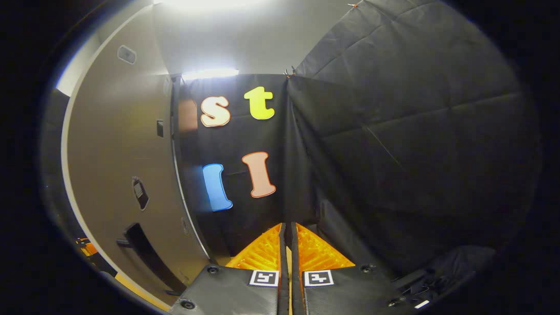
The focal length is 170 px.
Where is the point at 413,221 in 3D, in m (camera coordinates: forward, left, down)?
(0.373, -0.437, 0.243)

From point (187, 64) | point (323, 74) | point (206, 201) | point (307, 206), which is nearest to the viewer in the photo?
point (206, 201)

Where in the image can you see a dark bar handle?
[149, 257]

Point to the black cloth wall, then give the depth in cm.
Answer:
(410, 136), 36.4 cm

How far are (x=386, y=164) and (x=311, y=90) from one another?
24.10 inches

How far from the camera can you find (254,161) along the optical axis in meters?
0.96

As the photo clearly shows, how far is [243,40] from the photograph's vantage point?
1.58m

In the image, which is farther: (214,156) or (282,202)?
(282,202)

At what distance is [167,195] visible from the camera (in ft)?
0.80

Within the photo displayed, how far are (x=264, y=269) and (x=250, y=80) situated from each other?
46.43 inches

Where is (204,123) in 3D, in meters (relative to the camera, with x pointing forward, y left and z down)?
(0.836, 0.423, -0.214)

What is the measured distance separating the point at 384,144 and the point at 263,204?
755mm

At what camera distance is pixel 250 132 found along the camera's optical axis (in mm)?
968

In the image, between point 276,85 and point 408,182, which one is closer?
point 408,182

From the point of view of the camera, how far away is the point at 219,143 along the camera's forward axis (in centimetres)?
87.1

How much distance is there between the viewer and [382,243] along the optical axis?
1.724 feet

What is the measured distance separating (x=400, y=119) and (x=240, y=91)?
0.92 metres

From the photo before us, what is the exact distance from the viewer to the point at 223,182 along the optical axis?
2.812 ft

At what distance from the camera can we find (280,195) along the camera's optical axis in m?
1.01
